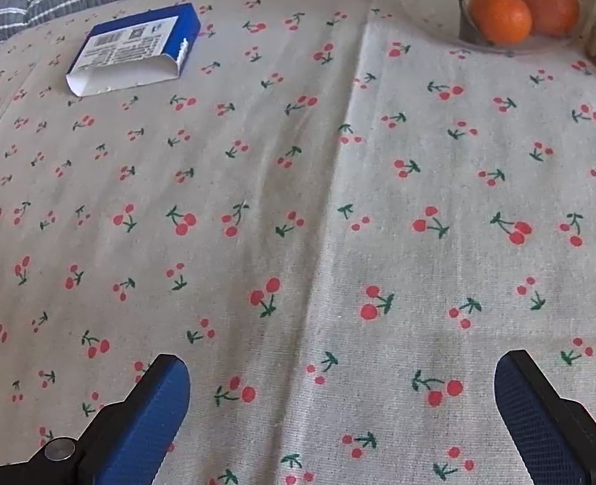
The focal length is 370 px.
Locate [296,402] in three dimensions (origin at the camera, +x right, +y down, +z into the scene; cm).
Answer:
(-0.2, 6.1, 15.7)

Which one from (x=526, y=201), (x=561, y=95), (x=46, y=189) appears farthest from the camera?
(x=46, y=189)

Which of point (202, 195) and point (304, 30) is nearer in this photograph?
point (202, 195)

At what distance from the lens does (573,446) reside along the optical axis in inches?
2.52

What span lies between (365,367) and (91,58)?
10.70 inches

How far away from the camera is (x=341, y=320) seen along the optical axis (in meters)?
0.168

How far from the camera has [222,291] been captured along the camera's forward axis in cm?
18.9

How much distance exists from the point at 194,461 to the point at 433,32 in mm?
261

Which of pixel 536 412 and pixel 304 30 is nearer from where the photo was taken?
pixel 536 412

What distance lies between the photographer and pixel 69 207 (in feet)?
0.770

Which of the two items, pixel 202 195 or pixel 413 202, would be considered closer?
pixel 413 202

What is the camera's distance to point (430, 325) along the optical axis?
0.525 feet

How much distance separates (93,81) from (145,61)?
0.052m

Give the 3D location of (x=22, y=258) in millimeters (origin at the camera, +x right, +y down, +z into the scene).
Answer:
(-169, 11, 226)

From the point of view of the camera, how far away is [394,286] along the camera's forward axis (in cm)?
17.0

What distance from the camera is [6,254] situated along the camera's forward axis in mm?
231

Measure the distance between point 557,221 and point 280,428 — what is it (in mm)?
146

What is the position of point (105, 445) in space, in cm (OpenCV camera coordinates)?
(-4.0, 4.0, 7.4)

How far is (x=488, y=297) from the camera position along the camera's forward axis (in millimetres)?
160

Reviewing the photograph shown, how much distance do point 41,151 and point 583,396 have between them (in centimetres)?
34.4

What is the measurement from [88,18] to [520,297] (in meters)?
0.413

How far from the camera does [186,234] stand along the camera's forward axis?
0.682 feet

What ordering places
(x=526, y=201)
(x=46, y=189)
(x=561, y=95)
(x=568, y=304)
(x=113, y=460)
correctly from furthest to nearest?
(x=46, y=189) → (x=561, y=95) → (x=526, y=201) → (x=568, y=304) → (x=113, y=460)
